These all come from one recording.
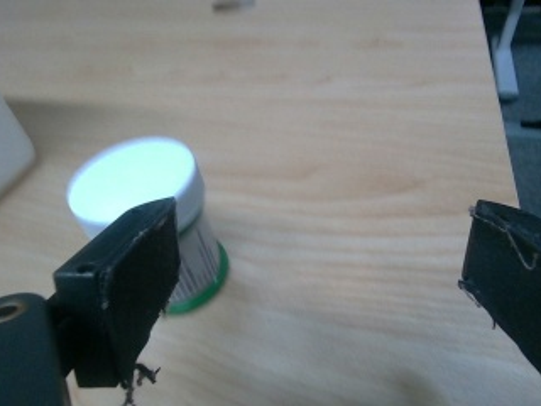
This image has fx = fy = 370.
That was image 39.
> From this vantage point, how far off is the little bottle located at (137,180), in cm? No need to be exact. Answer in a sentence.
The camera's distance to the little bottle located at (137,180) comes out to 12 cm.
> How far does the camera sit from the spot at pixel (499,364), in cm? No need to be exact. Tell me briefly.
The spot at pixel (499,364) sits 11 cm from the camera.
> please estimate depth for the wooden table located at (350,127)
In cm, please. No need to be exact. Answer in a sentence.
Relative to the camera, the wooden table located at (350,127) sits at a depth of 22 cm.
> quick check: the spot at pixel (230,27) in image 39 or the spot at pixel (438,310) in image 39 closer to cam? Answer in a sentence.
Of the spot at pixel (230,27) in image 39 and the spot at pixel (438,310) in image 39, the one in front from the camera's view is the spot at pixel (438,310) in image 39.
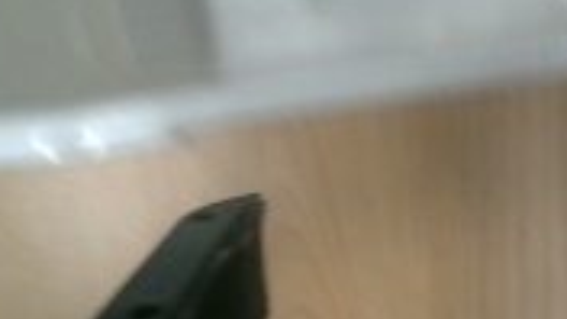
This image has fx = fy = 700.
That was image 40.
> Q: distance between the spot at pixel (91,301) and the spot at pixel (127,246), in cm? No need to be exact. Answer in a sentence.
In the real scene, the spot at pixel (91,301) and the spot at pixel (127,246) are separated by 2 cm, point to point.
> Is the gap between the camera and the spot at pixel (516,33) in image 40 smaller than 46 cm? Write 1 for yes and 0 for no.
1
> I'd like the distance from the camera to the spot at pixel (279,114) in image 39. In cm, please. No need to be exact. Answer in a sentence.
Seen from the camera, the spot at pixel (279,114) in image 39 lies at a depth of 24 cm.
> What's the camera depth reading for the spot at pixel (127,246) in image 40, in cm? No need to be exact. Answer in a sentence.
Looking through the camera, the spot at pixel (127,246) in image 40 is about 25 cm away.
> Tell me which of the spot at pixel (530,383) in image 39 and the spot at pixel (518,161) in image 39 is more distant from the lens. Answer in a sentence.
As for the spot at pixel (530,383) in image 39 and the spot at pixel (518,161) in image 39, the farther away is the spot at pixel (518,161) in image 39.
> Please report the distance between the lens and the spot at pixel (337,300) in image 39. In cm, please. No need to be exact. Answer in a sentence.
The estimated depth of the spot at pixel (337,300) in image 39 from the camera is 14 cm.
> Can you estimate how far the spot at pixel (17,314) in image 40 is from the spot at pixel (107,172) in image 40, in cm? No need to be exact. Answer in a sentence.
The spot at pixel (17,314) in image 40 lies at a distance from the spot at pixel (107,172) in image 40 of about 6 cm.
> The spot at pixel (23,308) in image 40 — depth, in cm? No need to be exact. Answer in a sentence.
The scene depth at the spot at pixel (23,308) in image 40 is 25 cm.
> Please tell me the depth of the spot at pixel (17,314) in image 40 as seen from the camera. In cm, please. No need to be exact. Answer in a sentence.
The camera is separated from the spot at pixel (17,314) in image 40 by 25 cm.
